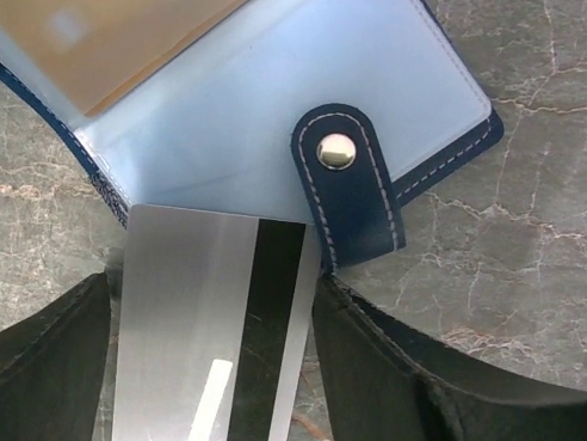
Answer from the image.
Query: What distance is there between the surface at (356, 104) and the surface at (436, 141)?
Result: 2.4 cm.
Query: Could you check which is nearer to the camera, the surface at (356, 104) or the surface at (411, 360)?
[A] the surface at (411, 360)
[B] the surface at (356, 104)
Result: [A] the surface at (411, 360)
Query: The surface at (525, 302) and the surface at (124, 328): which of them is farther from the lens?
[A] the surface at (525, 302)
[B] the surface at (124, 328)
Result: [A] the surface at (525, 302)
